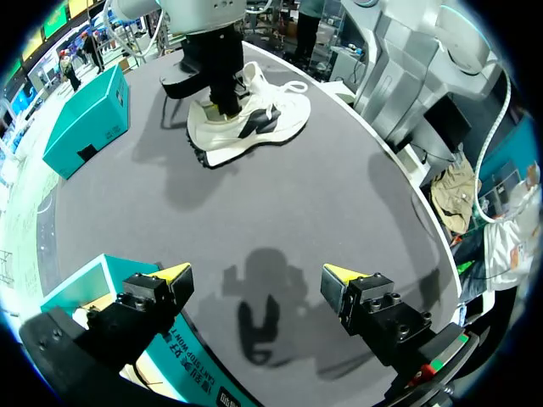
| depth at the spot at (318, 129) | 41 centimeters |
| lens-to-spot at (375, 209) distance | 34 centimeters |
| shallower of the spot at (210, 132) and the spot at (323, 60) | The spot at (210, 132) |
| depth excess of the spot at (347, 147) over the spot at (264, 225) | 9 centimeters |
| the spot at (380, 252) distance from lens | 30 centimeters |
